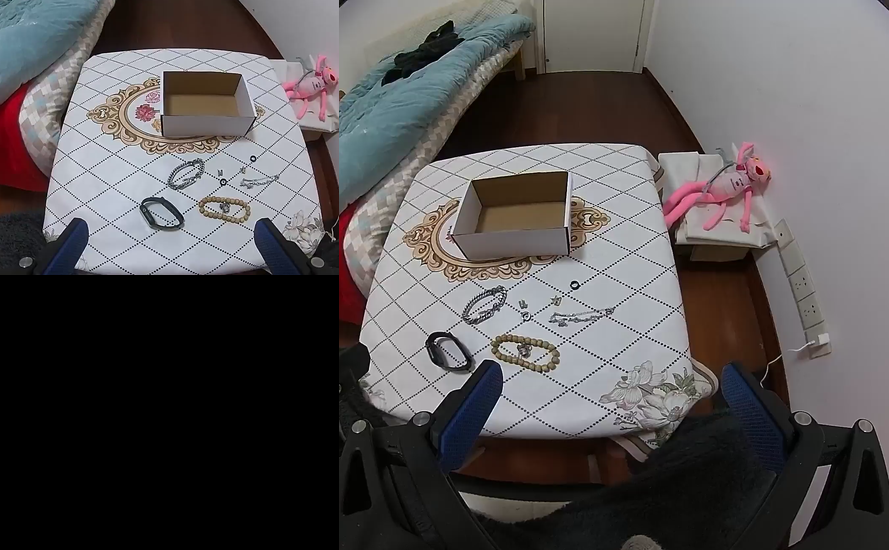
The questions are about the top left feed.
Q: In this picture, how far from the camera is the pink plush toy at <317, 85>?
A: Approximately 74cm.
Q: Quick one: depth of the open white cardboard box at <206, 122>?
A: Approximately 37cm.
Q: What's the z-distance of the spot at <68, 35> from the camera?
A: Approximately 52cm.
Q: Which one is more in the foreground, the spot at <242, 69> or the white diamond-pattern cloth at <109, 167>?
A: The white diamond-pattern cloth at <109, 167>.
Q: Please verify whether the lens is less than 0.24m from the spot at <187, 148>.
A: No.
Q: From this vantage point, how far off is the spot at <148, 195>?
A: Approximately 35cm.
